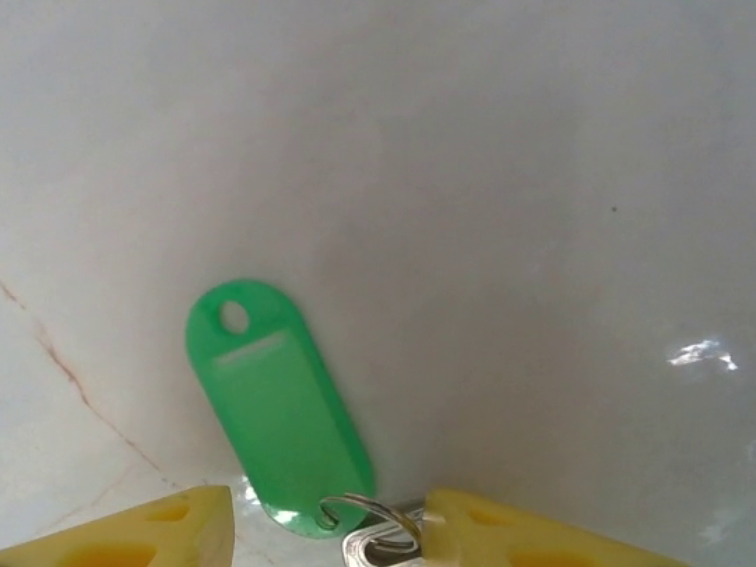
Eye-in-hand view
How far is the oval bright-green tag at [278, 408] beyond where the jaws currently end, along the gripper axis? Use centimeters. 0.6
